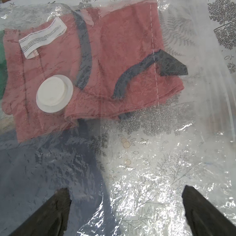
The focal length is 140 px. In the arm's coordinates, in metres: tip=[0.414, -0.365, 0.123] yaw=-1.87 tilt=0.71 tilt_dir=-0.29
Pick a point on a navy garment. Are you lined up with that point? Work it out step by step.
Navy garment: pixel (22, 182)
Going straight down, the gripper lands at: (125, 170)
Error right in the picture ≈ -0.149 m
Error up in the picture ≈ -0.015 m
Picture right, in the arm's axes = (cos(yaw), sin(yaw)) = (cos(-1.87), sin(-1.87)) = (-0.295, -0.956)
Picture up, in the arm's axes = (-sin(yaw), cos(yaw)) = (0.956, -0.295)
Move = error right × picture right + error up × picture up = -0.149 × (-0.295, -0.956) + (-0.015) × (0.956, -0.295) = (0.030, 0.147) m
Goal = tip + move = (0.414, -0.365) + (0.030, 0.147) = (0.444, -0.218) m
Length of the move = √(0.030² + 0.147²) = 0.150 m
Lined up (within 0.02 m)? 0.150 ≥ 0.02, so no
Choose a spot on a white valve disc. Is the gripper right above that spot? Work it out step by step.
White valve disc: pixel (54, 94)
Going straight down, the gripper lands at: (125, 170)
Error right in the picture ≈ -0.092 m
Error up in the picture ≈ 0.094 m
Picture right, in the arm's axes = (cos(yaw), sin(yaw)) = (cos(-1.87), sin(-1.87)) = (-0.295, -0.956)
Picture up, in the arm's axes = (-sin(yaw), cos(yaw)) = (0.956, -0.295)
Move = error right × picture right + error up × picture up = -0.092 × (-0.295, -0.956) + 0.094 × (0.956, -0.295) = (0.117, 0.060) m
Goal = tip + move = (0.414, -0.365) + (0.117, 0.060) = (0.531, -0.305) m
Length of the move = √(0.117² + 0.060²) = 0.131 m
Lined up (within 0.02 m)? 0.131 ≥ 0.02, so no
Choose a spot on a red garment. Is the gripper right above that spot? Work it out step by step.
Red garment: pixel (116, 56)
Going straight down, the gripper lands at: (125, 170)
Error right in the picture ≈ -0.011 m
Error up in the picture ≈ 0.156 m
Picture right, in the arm's axes = (cos(yaw), sin(yaw)) = (cos(-1.87), sin(-1.87)) = (-0.295, -0.956)
Picture up, in the arm's axes = (-sin(yaw), cos(yaw)) = (0.956, -0.295)
Move = error right × picture right + error up × picture up = -0.011 × (-0.295, -0.956) + 0.156 × (0.956, -0.295) = (0.152, -0.036) m
Goal = tip + move = (0.414, -0.365) + (0.152, -0.036) = (0.566, -0.401) m
Length of the move = √(0.152² + (-0.036)²) = 0.156 m
Lined up (within 0.02 m)? 0.156 ≥ 0.02, so no
